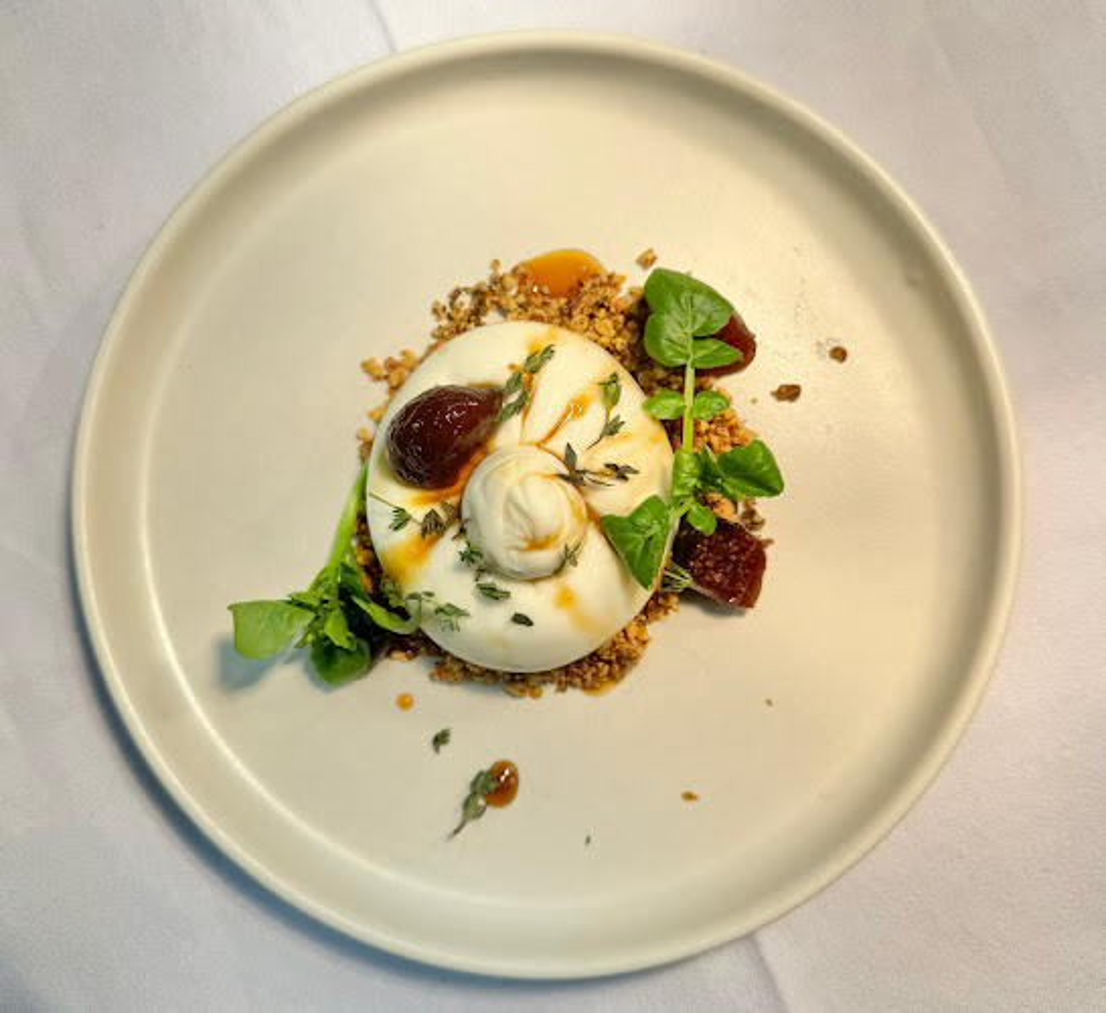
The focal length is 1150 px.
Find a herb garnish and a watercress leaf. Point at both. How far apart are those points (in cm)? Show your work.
Herb garnish: at (691, 466), depth ≈ 30.7 cm
Watercress leaf: at (687, 302), depth ≈ 31.4 cm
Difference across the image ≈ 4.5 cm
Depth difference = 31.4 - 30.7 = 0.7 cm
Total distance = √(difference across the image² + depth difference²) = √(4.5² + 0.7²) = 4.6 cm
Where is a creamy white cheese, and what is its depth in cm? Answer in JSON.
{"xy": [525, 505], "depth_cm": 28.3}
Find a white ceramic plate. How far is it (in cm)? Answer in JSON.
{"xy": [697, 708], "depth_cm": 32.9}
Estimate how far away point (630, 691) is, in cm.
32.9
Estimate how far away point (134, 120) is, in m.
0.352
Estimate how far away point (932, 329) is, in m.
0.329
